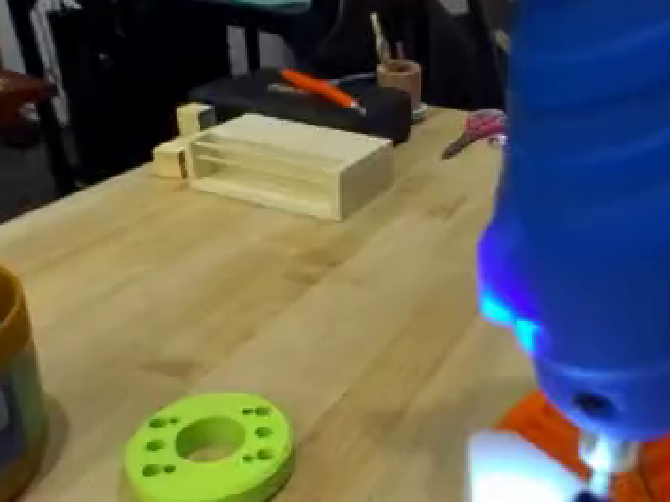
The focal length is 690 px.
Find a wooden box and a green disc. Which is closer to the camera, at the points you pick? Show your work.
Wooden box: at (304, 168), depth ≈ 67.2 cm
Green disc: at (208, 457), depth ≈ 38.7 cm
Comparison: 38.7 < 67.2
Answer: green disc
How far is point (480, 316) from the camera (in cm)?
53.7
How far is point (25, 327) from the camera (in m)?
0.339
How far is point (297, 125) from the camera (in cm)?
74.6
